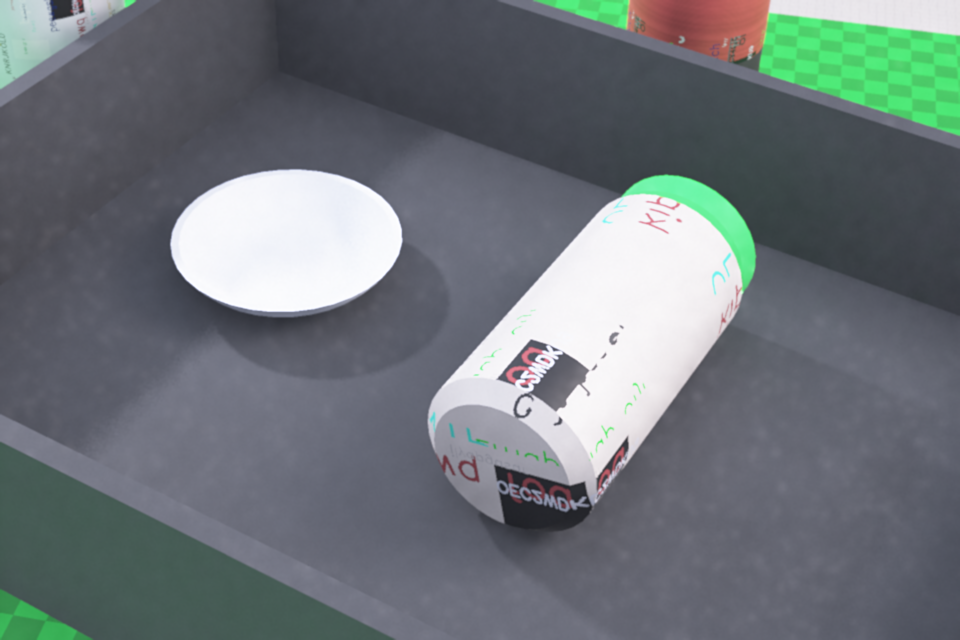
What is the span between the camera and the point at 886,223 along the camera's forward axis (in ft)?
2.03

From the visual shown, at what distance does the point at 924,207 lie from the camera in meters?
0.60

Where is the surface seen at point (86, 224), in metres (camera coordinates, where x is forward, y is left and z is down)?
(0.652, 0.158, -0.038)

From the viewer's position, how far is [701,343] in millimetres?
556

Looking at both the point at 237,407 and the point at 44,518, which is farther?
the point at 237,407

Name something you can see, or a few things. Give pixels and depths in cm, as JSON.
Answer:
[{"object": "bowl", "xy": [286, 242], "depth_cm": 64.1}]

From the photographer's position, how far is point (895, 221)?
2.019ft

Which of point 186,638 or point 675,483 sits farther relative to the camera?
point 675,483

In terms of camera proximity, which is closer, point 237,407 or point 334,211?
point 237,407

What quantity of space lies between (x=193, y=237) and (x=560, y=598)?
0.703 feet

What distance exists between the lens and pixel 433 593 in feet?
1.69

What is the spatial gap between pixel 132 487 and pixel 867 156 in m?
0.31

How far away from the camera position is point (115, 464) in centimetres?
55.2

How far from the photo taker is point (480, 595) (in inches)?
20.23

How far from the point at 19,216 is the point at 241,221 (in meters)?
0.09

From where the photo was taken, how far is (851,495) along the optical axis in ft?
1.81

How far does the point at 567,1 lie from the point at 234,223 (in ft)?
0.80

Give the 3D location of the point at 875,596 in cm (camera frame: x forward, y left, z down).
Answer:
(51.8, -12.6, 8.8)
